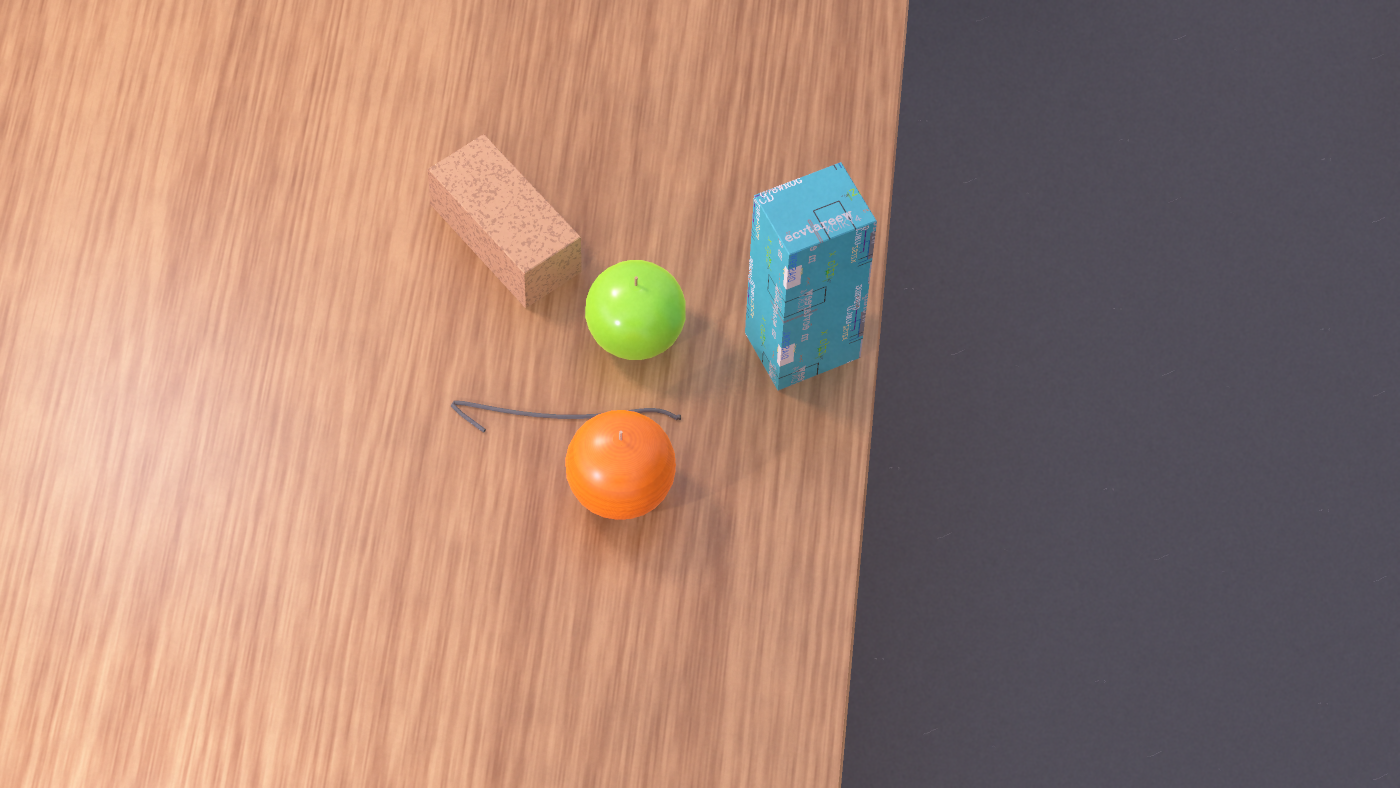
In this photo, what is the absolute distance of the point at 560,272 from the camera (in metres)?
2.725

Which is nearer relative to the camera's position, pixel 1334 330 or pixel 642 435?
pixel 642 435

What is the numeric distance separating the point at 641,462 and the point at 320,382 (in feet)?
0.934

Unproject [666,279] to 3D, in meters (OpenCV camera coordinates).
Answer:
(-0.026, -0.089, 2.669)

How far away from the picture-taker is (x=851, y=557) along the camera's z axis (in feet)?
8.596

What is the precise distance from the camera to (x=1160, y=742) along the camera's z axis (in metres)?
3.294

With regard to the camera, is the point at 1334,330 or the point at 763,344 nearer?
the point at 763,344

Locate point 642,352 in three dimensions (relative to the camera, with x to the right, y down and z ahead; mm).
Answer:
(-45, -32, 2669)

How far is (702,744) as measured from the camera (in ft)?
8.318

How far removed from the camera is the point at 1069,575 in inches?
133.33

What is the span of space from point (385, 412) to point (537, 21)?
40.0 cm

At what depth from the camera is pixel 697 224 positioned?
2.776 m

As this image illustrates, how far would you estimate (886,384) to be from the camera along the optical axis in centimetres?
349.6

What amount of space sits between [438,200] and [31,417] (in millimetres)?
366

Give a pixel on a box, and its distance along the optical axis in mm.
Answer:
(505, 220), 2711 mm

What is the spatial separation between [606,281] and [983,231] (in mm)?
1005

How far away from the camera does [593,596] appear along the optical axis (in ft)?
8.521
